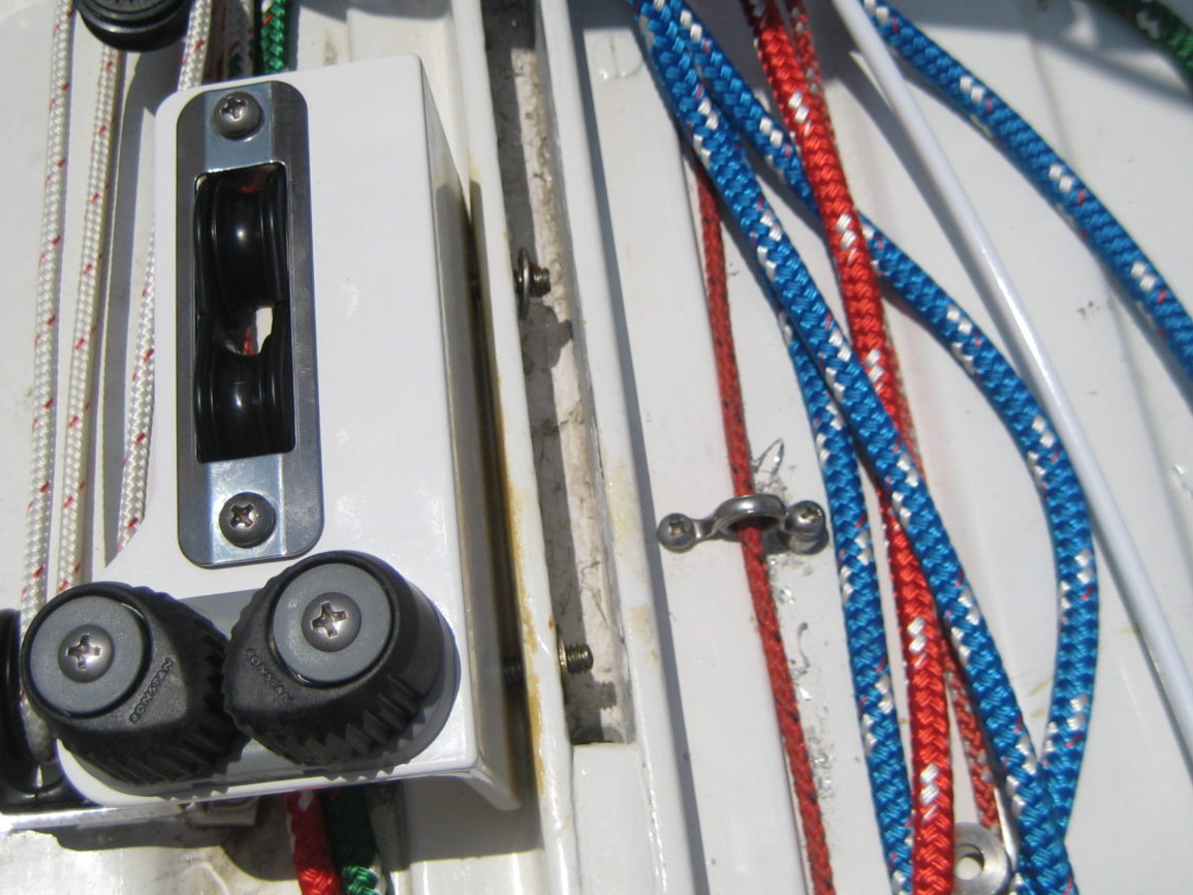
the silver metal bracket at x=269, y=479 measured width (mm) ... 24
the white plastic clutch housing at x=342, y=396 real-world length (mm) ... 121
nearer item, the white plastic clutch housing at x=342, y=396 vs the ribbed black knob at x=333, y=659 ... ribbed black knob
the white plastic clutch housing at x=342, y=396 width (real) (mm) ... 56
